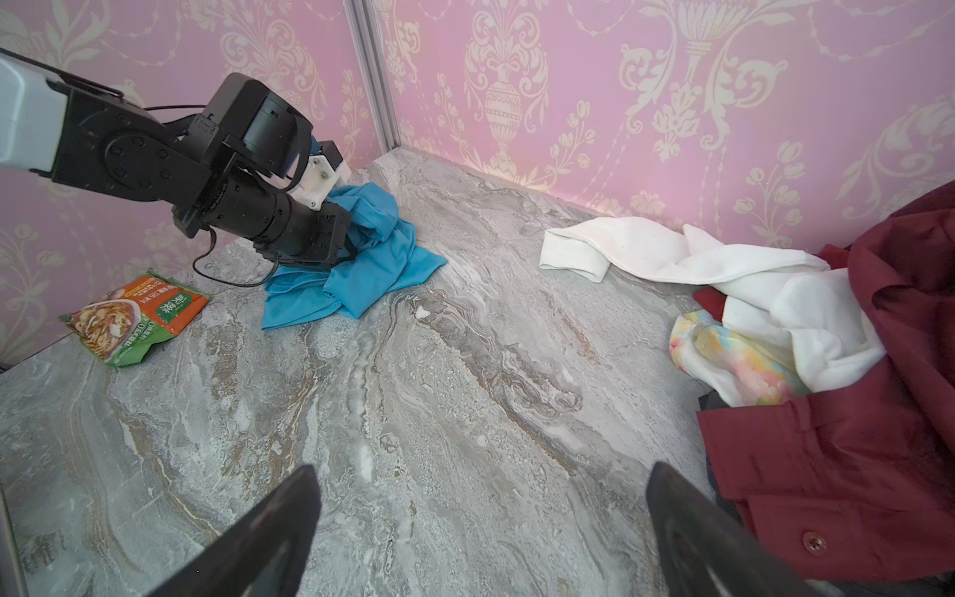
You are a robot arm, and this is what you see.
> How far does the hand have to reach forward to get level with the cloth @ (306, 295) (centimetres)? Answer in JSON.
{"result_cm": 34.1}
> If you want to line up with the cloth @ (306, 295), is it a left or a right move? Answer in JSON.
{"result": "left"}
